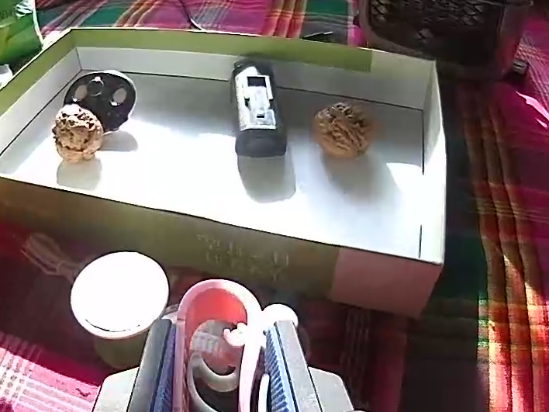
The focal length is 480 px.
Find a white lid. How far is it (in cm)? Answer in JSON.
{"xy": [119, 294], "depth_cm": 15.9}
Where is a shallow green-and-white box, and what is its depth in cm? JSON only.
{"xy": [183, 213], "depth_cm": 17.3}
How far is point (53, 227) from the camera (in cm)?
21.1
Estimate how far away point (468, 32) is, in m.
0.254
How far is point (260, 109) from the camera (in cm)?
24.0
